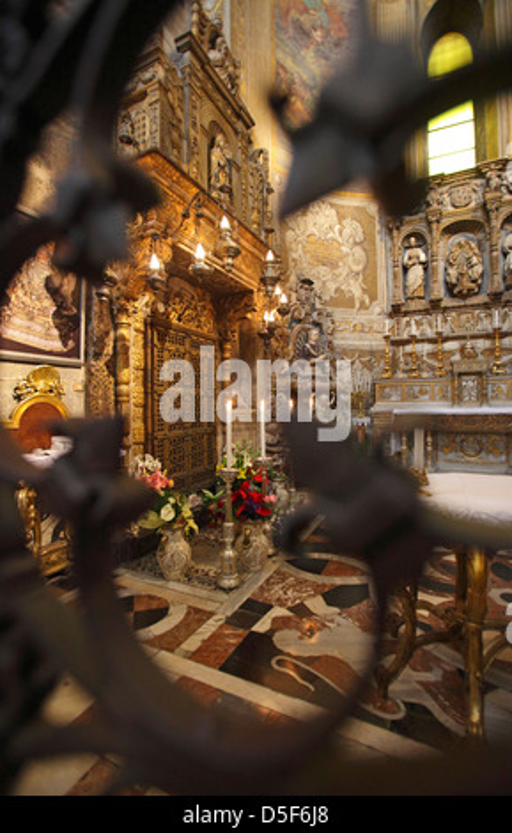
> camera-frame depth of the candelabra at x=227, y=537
Looks like 3.06 meters.
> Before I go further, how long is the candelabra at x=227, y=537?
Approximately 0.86 meters.
